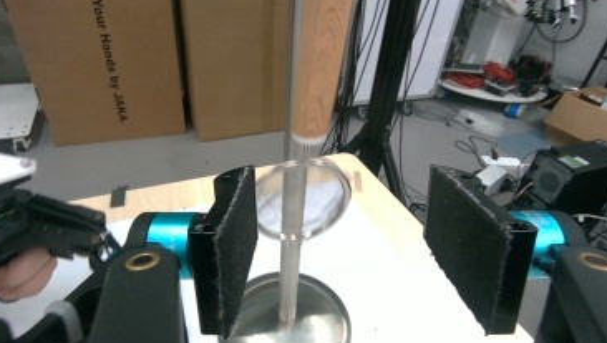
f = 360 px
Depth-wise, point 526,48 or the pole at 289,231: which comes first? the pole at 289,231
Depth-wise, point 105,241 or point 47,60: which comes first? point 105,241
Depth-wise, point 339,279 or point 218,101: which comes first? point 339,279
